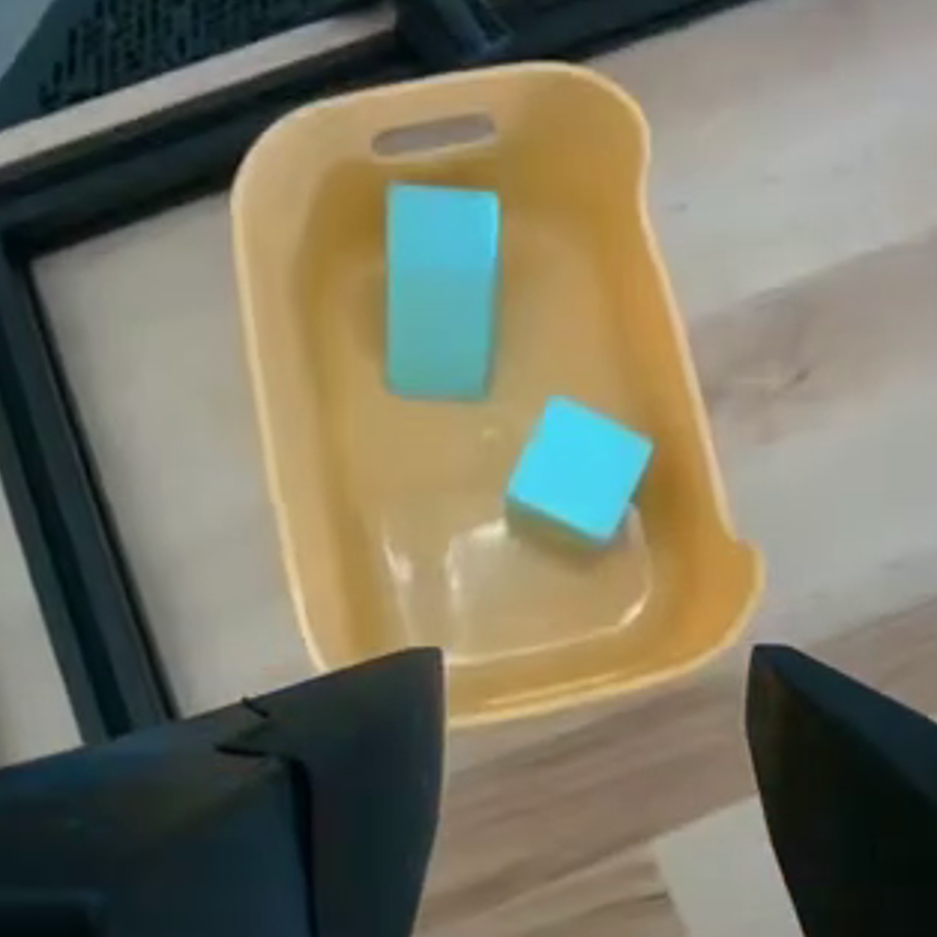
Input: Using the yellow tray near (561, 624) as the anchor, which vertical direction in the image is the cyan block near (441, 220)? Answer up or down.
Output: up
Input: Is the cyan block near (441, 220) thinner than 0.6 in across? True or false?
Output: false
